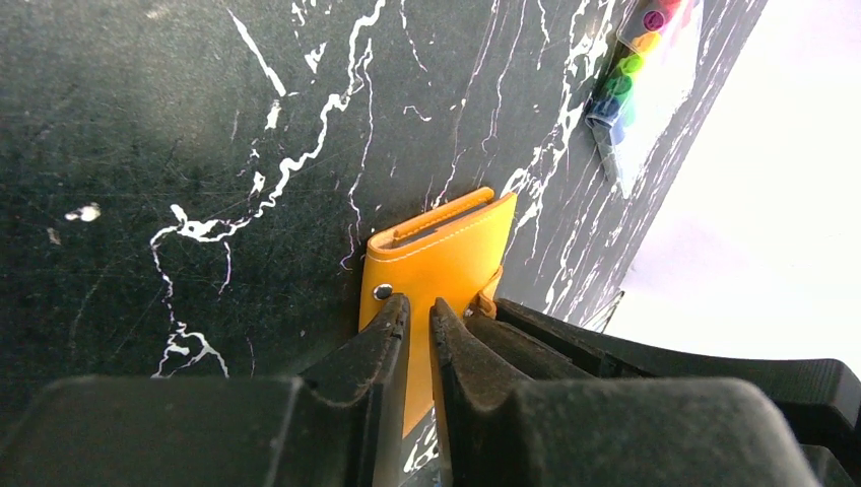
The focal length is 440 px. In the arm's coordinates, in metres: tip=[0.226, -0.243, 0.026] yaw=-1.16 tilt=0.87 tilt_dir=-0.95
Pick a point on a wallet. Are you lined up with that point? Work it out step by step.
Wallet: pixel (435, 258)
Spot straight below the gripper: (408, 295)
Offset right in the image ≈ 0.013 m
Offset up in the image ≈ 0.008 m
Image right, in the arm's axes = (cos(yaw), sin(yaw)) = (cos(-1.16), sin(-1.16)) = (0.399, -0.917)
Image up, in the arm's axes = (-sin(yaw), cos(yaw)) = (0.917, 0.399)
Move = offset right × image right + offset up × image up = 0.013 × (0.399, -0.917) + 0.008 × (0.917, 0.399) = (0.013, -0.009) m
New position = tip + move = (0.226, -0.243) + (0.013, -0.009) = (0.239, -0.252) m
Length of the move = √(0.013² + (-0.009)²) = 0.016 m
Lined up (within 0.02 m)? 0.016 < 0.02, so yes
